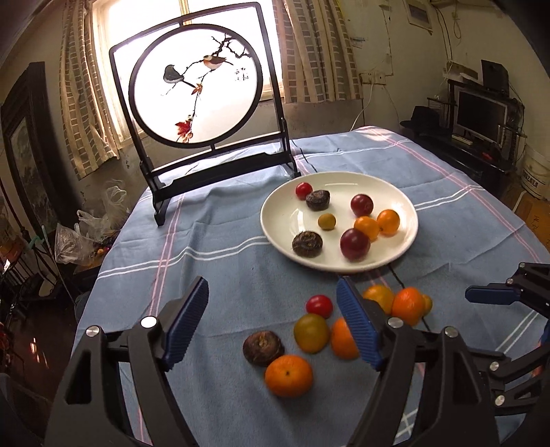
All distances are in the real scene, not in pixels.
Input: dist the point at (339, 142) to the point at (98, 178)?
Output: 141.0 cm
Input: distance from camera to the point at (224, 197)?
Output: 47.4 cm
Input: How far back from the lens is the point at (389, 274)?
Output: 24.4 cm
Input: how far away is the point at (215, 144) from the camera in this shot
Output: 47.7 cm
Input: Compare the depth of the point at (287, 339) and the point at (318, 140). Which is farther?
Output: The point at (318, 140)
